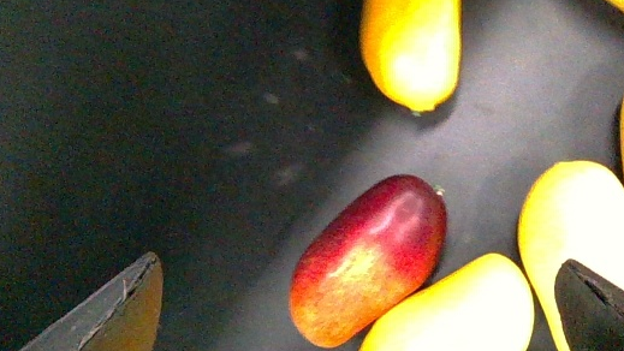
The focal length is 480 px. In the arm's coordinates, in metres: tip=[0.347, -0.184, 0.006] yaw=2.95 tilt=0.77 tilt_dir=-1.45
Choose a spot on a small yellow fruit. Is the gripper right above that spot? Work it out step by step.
Small yellow fruit: at (410, 10)
Where the gripper would land: (419, 269)
Gap right in the picture ≈ 0.001 m
Gap up in the picture ≈ 0.144 m
Picture right, in the arm's axes = (cos(yaw), sin(yaw)) = (cos(2.95), sin(2.95)) = (-0.982, 0.190)
Picture up, in the arm's axes = (-sin(yaw), cos(yaw)) = (-0.190, -0.982)
Move = gap right · picture right + gap up · picture up = 0.001 · (-0.982, 0.190) + 0.144 · (-0.190, -0.982) = (-0.028, -0.141) m
New position = tip + move = (0.347, -0.184) + (-0.028, -0.141) = (0.319, -0.325) m
Length of the move = √((-0.028)² + (-0.141)²) = 0.144 m
Lined up (within 0.02 m)? 0.144 ≥ 0.02, so no
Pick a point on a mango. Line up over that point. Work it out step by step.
Mango: at (447, 344)
Where the gripper would land: (419, 269)
Gap right in the picture ≈ 0.014 m
Gap up in the picture ≈ -0.036 m
Picture right, in the arm's axes = (cos(yaw), sin(yaw)) = (cos(2.95), sin(2.95)) = (-0.982, 0.190)
Picture up, in the arm's axes = (-sin(yaw), cos(yaw)) = (-0.190, -0.982)
Move = gap right · picture right + gap up · picture up = 0.014 · (-0.982, 0.190) + (-0.036) · (-0.190, -0.982) = (-0.007, 0.038) m
New position = tip + move = (0.347, -0.184) + (-0.007, 0.038) = (0.340, -0.146) m
Length of the move = √((-0.007)² + 0.038²) = 0.039 m
Lined up already (within 0.02 m)? 0.039 ≥ 0.02, so no
